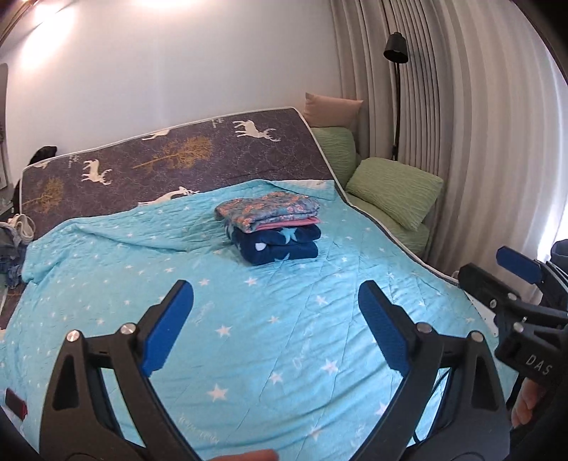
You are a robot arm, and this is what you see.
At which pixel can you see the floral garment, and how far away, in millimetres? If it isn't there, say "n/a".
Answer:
(268,211), 497 mm
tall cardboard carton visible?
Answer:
No.
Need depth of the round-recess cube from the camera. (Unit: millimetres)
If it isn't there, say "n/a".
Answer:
n/a
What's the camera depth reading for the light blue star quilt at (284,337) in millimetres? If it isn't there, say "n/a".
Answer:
Approx. 330 mm.
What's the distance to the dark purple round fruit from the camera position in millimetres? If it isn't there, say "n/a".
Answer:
n/a
